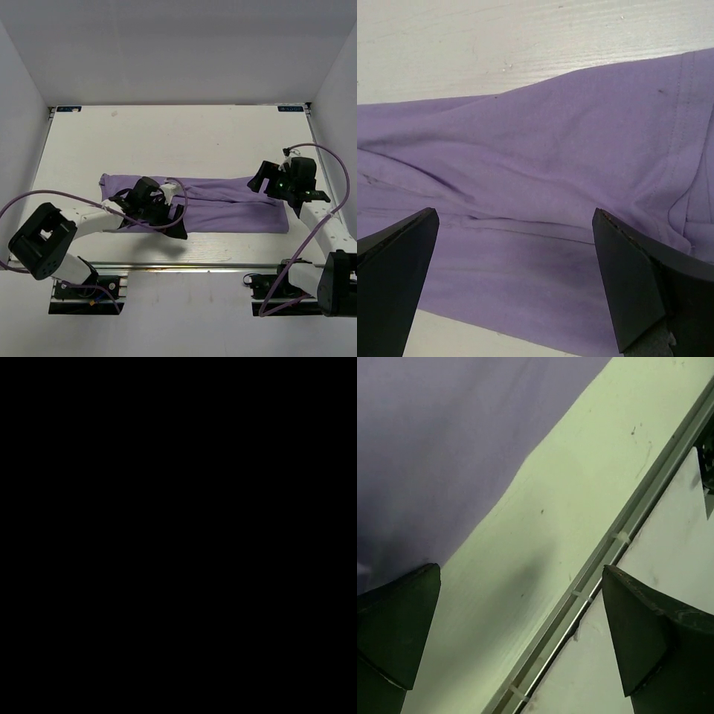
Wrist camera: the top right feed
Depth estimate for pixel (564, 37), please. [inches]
Estimated at 8.6 inches.

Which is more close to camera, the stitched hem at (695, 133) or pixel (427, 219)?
Pretty sure it's pixel (427, 219).

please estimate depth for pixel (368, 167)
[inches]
The depth is 11.6 inches.

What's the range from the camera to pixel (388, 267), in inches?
That's 3.7 inches.

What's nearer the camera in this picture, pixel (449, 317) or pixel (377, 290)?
Pixel (377, 290) is closest.

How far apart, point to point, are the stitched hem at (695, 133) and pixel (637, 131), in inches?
Best guess: 1.4 inches.

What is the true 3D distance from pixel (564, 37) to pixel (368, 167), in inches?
9.0 inches or so.

